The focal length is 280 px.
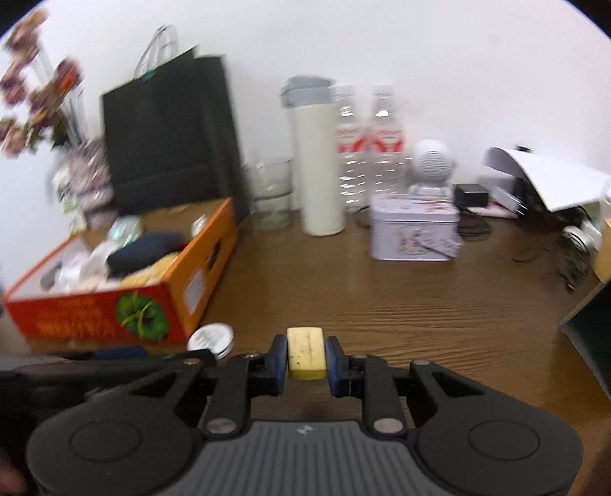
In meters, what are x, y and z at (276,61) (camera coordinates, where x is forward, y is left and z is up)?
(0.398, 0.053, 0.380)

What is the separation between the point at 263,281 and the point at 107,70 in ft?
2.088

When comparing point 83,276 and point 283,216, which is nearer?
point 83,276

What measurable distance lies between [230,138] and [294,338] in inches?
17.14

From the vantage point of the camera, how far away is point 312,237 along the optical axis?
1.344 feet

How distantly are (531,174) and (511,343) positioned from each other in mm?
301

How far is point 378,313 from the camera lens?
25.2 cm

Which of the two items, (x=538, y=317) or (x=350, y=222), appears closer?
(x=538, y=317)

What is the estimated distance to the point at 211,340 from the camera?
0.232m

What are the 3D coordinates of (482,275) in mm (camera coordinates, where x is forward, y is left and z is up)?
(280, -201, 0)

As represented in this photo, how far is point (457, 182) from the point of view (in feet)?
1.532

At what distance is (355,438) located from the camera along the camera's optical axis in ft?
0.170

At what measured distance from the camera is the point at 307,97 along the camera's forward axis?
31.1cm

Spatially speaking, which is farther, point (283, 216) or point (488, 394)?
point (283, 216)

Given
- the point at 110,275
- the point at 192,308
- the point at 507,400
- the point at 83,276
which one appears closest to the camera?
the point at 507,400

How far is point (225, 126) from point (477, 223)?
1.488 ft

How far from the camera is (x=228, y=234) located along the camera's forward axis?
0.372 metres

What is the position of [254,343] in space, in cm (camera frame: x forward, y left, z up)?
(23.7, 4.4, -5.9)

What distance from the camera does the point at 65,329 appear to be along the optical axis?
0.232 meters

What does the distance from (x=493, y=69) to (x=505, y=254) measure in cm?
36.2

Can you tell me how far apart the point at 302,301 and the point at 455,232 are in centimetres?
19.8

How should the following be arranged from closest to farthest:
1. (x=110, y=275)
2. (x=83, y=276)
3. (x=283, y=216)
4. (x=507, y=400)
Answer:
(x=507, y=400) < (x=110, y=275) < (x=83, y=276) < (x=283, y=216)

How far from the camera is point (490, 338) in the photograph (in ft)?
0.662
